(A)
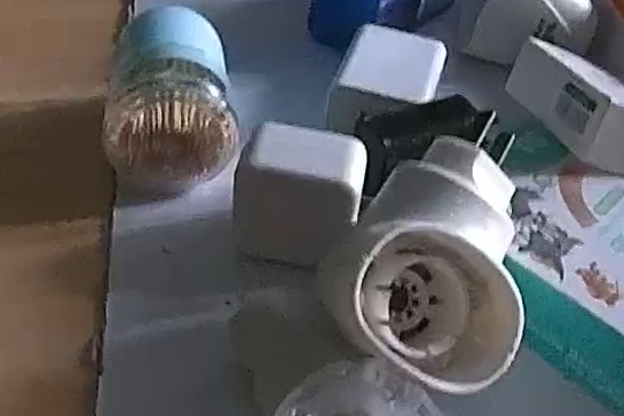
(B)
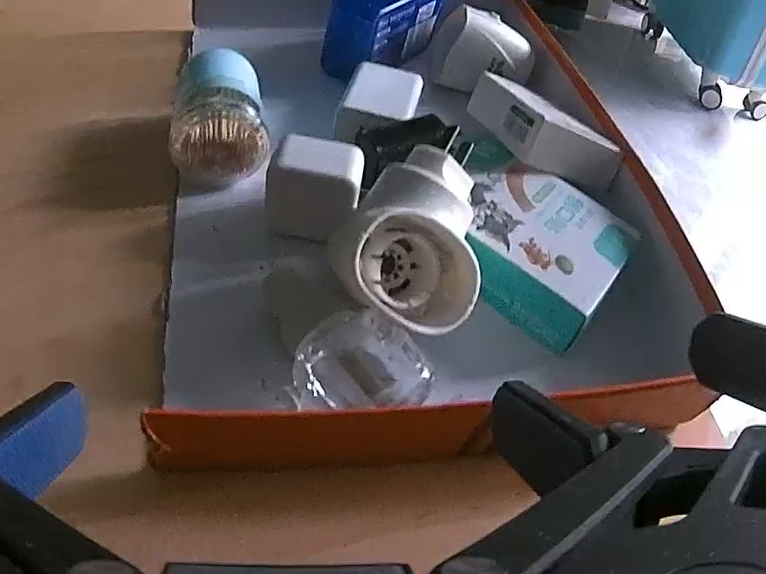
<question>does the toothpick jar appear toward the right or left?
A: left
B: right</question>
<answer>A</answer>
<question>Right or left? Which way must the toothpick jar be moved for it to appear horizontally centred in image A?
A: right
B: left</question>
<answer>A</answer>
